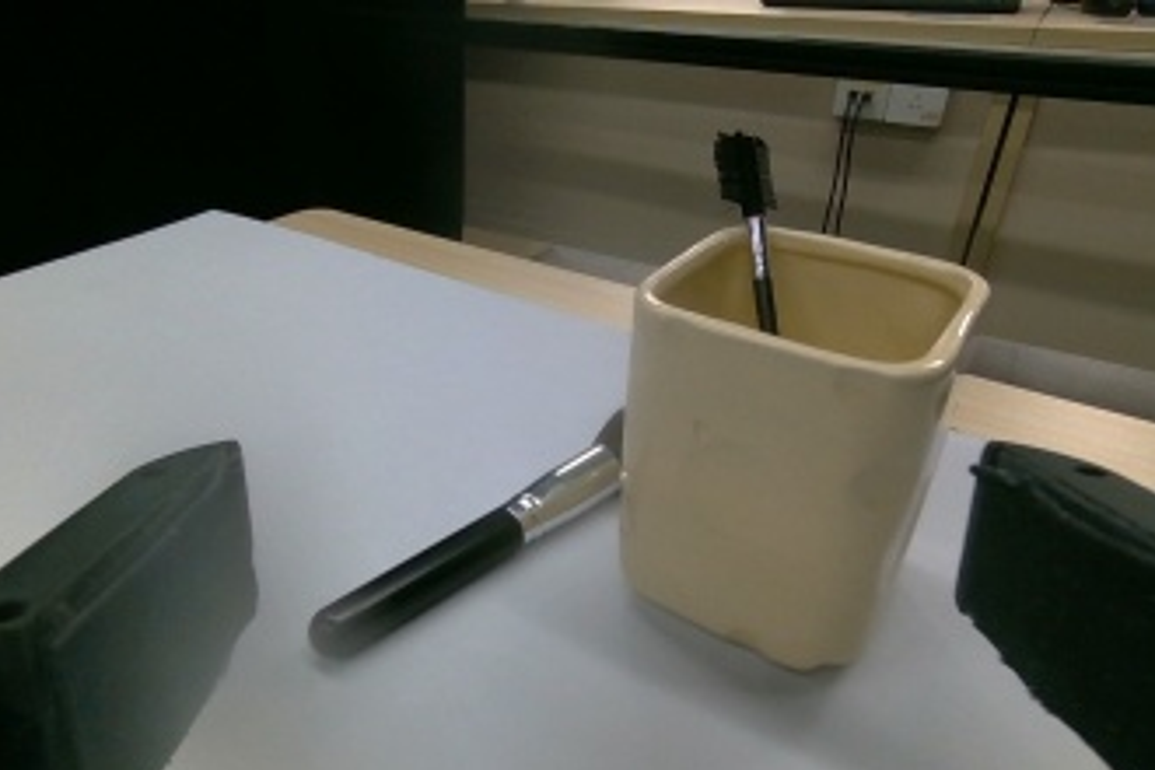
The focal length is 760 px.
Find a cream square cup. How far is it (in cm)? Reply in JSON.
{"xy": [782, 425], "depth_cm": 18.8}
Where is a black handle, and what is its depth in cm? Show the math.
Position in the image: (407, 589)
Endpoints: (313, 645), (518, 525)
Span in the image = sqrt((518 - 313)^2 + (645 - 525)^2) = 238 px
True span: about 7.9 cm
Distance = focal length * true span / span in the image = 760 * 7.9 / 238 = 25.2 cm
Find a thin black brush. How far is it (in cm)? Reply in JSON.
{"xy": [743, 155], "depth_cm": 24.3}
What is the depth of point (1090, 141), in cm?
115.5
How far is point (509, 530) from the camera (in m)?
0.270
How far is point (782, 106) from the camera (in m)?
1.347
